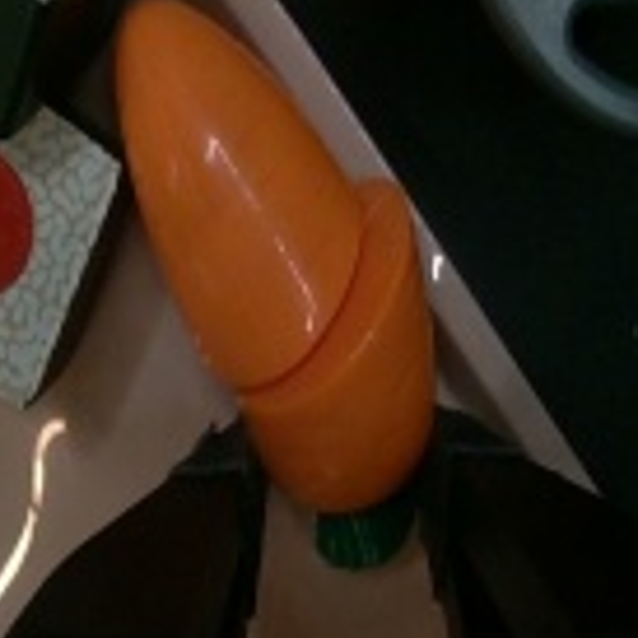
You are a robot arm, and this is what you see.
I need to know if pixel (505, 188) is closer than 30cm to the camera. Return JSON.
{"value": true}

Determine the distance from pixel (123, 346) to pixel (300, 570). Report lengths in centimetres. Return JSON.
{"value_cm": 5.2}

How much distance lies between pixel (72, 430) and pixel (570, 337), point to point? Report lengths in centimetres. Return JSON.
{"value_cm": 10.4}

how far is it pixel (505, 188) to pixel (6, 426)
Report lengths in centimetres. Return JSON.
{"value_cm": 10.7}

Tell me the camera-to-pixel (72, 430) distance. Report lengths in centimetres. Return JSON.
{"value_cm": 14.8}

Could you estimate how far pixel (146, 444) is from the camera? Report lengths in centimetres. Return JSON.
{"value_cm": 14.9}

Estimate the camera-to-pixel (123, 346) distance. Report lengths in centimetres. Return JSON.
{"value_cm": 14.5}

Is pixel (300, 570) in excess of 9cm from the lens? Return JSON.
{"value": true}

